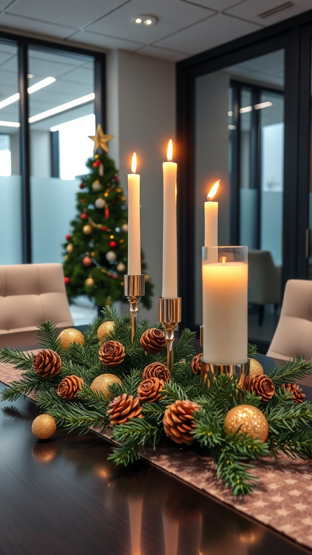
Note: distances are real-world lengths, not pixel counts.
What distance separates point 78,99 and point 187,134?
37.9 inches

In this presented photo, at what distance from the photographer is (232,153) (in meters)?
4.05

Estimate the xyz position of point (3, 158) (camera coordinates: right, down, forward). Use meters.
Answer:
(-1.10, -0.86, 3.67)

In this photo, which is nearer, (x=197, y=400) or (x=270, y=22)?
(x=197, y=400)

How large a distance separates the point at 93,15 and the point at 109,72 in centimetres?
80

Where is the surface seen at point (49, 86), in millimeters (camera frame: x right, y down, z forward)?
(-825, -1476, 3945)

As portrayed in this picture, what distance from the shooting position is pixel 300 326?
153 centimetres

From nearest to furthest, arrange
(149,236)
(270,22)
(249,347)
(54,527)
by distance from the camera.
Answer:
(54,527), (249,347), (270,22), (149,236)

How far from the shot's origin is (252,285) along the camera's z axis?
3885mm

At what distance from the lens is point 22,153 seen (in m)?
3.76

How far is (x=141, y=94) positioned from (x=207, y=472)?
3.97m

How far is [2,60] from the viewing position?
3.70m

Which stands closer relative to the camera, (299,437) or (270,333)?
(299,437)

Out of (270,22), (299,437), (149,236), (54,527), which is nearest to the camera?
(54,527)

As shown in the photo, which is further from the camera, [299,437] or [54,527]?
[299,437]

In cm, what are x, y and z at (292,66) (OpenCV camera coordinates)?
(92, -143, 346)

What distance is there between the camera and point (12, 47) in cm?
370

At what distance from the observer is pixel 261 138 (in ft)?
12.4

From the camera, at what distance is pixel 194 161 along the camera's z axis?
14.4 ft

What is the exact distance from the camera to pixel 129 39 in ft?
12.4

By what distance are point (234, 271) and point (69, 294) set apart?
3.09 meters

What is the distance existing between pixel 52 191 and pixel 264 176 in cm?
161

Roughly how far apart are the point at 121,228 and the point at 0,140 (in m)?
1.07
